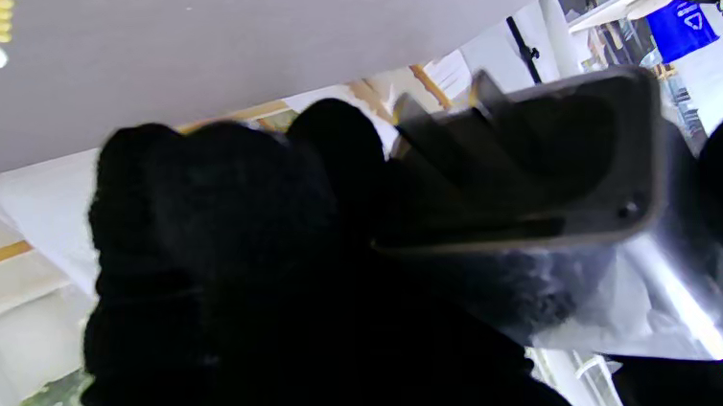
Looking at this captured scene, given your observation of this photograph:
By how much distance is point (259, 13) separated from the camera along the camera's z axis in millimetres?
377

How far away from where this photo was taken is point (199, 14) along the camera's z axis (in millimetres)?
337

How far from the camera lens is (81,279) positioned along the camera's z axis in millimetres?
483

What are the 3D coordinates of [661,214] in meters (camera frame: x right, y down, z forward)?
(0.041, 0.002, 0.071)

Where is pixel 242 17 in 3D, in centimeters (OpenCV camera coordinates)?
(-8.5, -13.4, 37.2)

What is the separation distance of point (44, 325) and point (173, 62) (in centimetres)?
24.7

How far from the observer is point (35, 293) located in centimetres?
45.2

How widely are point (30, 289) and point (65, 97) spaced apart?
181mm

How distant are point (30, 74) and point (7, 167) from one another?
7.02 inches

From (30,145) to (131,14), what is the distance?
0.19 metres

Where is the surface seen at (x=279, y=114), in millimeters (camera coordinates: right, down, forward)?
(-113, -126, 733)

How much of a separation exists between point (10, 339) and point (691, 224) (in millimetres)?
493

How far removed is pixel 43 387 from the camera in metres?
0.44

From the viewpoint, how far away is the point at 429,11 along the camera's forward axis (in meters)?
0.62

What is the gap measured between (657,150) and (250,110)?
63.7 cm

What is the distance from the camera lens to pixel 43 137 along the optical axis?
16.57 inches

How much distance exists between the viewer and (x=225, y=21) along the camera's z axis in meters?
0.36

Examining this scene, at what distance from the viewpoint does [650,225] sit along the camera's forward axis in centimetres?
7.1
